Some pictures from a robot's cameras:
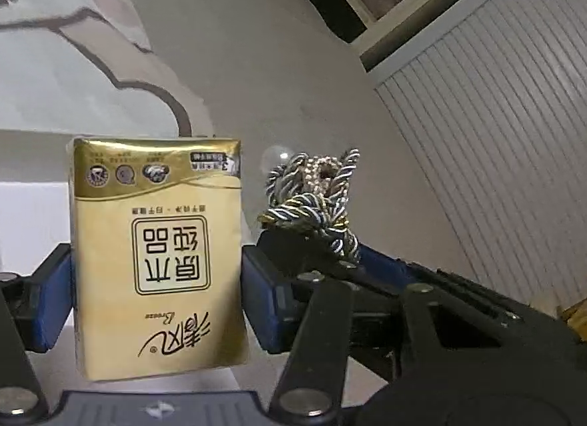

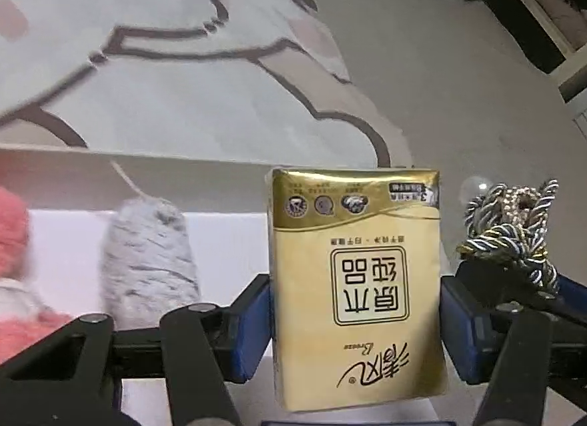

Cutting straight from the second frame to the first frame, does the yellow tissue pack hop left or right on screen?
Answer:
left
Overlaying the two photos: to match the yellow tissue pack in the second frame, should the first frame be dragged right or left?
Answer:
right
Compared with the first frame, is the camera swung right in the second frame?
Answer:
no
